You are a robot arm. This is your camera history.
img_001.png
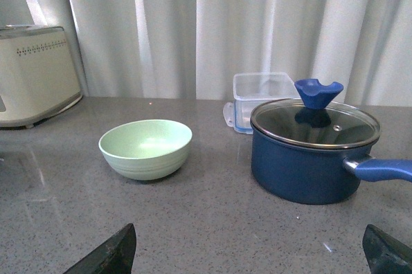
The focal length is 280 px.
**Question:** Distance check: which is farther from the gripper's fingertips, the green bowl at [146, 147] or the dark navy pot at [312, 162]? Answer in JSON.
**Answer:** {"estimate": "green bowl"}

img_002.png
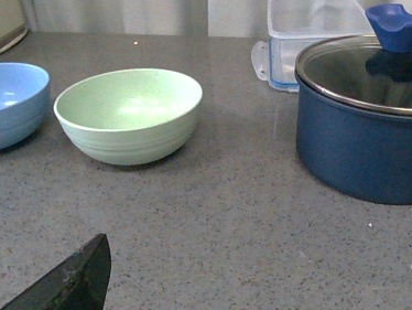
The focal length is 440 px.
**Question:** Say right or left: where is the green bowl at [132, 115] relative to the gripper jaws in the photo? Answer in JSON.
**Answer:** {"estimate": "left"}

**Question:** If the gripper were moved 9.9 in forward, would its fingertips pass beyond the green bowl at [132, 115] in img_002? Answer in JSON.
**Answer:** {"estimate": false}

